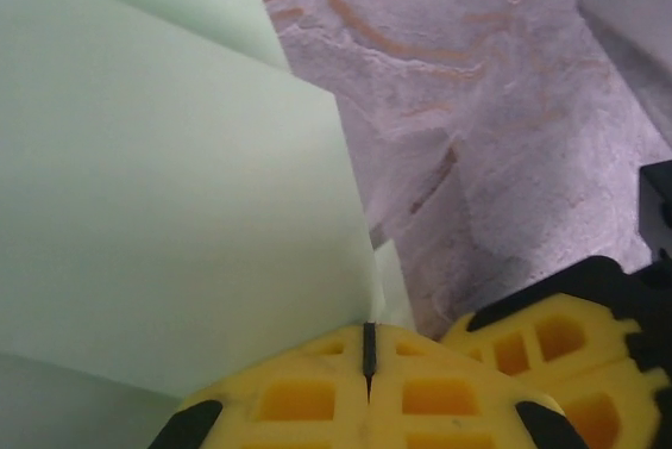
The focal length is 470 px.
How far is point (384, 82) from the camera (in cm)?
9.3
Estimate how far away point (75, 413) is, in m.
0.062
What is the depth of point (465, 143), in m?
0.117
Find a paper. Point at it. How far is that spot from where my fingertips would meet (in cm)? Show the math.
Where the fingertips would meet: at (368, 354), depth ≈ 9.3 cm
Paper: at (171, 236), depth ≈ 6.6 cm
Ahead = object depth - fingertip depth = 6.6 - 9.3 = -2.7 cm
Right of the fingertips ≈ -2.8 cm
Down from the fingertips ≈ -2.7 cm
Total distance = sqrt(ahead^2 + right^2 + down^2) = sqrt((-2.7)^2 + (-2.8)^2 + (-2.7)^2) = 4.7 cm
